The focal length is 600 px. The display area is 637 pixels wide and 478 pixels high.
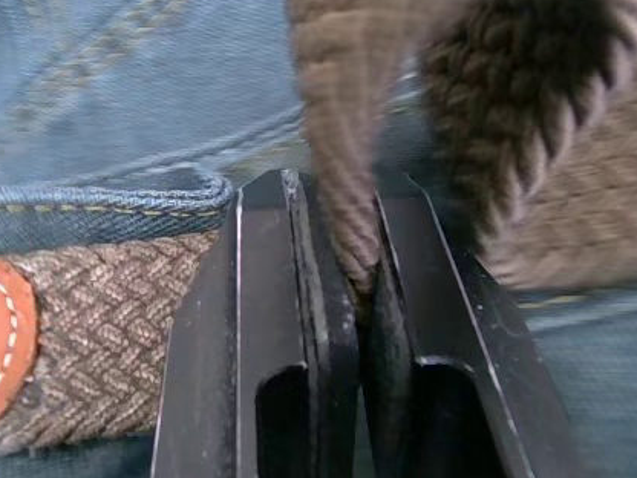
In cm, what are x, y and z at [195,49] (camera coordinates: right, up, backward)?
(-2.9, 4.4, -13.4)

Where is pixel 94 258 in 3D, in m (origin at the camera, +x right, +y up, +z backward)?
(-0.036, -0.003, -0.092)

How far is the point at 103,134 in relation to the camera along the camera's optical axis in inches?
5.32

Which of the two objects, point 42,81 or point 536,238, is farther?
point 42,81

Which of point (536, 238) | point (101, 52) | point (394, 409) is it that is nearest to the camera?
point (394, 409)

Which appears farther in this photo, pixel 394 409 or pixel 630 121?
pixel 630 121

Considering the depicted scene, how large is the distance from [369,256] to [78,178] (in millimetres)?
91

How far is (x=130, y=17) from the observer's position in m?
0.137

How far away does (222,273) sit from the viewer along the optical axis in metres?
0.066

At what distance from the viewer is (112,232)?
0.326ft

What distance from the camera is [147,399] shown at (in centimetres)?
8.7

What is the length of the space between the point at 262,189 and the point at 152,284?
28 mm

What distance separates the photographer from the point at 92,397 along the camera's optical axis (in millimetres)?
88

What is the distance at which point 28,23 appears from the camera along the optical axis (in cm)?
14.6

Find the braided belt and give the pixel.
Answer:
(374,32)

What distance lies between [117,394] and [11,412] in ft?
0.051

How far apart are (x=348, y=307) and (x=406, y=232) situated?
0.037ft

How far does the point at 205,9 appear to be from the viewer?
0.134 m
